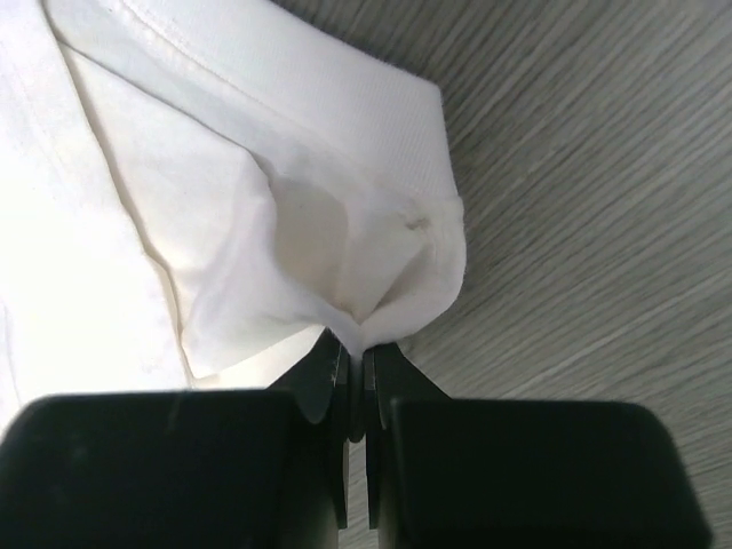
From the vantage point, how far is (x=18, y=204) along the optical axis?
17.6cm

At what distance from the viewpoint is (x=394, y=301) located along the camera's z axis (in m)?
0.141

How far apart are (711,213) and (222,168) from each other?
0.424 feet

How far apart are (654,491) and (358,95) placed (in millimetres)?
105

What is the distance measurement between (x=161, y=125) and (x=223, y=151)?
0.073 feet

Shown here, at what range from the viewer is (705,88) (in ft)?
0.295

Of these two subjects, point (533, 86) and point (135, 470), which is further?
point (533, 86)

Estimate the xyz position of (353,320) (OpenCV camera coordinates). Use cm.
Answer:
(-0.4, 1.5, 14.3)

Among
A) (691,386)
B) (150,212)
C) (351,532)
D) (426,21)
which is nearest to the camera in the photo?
(426,21)

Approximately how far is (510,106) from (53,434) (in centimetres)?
10.3

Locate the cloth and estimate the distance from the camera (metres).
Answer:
[297, 217], 0.139 metres

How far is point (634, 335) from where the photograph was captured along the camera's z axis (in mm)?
122

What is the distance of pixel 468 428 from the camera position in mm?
34

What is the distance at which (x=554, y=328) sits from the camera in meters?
0.129

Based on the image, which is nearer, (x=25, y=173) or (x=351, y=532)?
(x=25, y=173)

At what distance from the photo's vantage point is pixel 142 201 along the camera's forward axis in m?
0.156

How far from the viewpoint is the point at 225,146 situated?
0.435 feet

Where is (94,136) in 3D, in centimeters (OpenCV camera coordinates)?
(-9.1, -4.5, 14.7)
